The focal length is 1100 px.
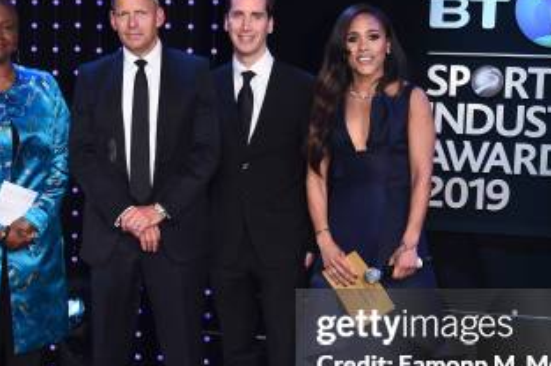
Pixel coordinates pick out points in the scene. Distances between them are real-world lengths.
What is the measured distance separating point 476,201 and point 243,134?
2.18m

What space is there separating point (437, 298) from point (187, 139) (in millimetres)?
979

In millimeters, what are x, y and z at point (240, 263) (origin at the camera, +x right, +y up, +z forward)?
(-121, -274, 3775)

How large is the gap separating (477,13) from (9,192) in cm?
282

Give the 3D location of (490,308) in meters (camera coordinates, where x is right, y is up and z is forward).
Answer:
(1.10, -0.65, 5.76)

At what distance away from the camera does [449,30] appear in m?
5.55

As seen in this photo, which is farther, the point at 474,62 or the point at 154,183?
the point at 474,62

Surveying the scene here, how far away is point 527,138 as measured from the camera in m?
5.52

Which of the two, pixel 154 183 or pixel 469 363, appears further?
pixel 469 363

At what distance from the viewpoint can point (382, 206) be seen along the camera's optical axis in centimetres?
358

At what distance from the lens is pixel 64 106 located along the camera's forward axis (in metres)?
3.75

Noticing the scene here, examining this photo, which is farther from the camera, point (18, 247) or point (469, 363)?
point (469, 363)

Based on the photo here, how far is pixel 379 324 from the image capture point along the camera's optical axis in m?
3.66

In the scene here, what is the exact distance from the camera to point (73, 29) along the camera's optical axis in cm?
511

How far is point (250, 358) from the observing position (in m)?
3.87

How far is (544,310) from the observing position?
5.94 m

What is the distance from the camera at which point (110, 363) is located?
3743 mm

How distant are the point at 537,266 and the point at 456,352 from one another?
199cm

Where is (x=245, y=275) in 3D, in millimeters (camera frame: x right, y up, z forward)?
(-103, -319, 3804)

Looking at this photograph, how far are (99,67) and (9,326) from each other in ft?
3.07

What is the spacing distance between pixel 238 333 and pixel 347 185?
2.20ft
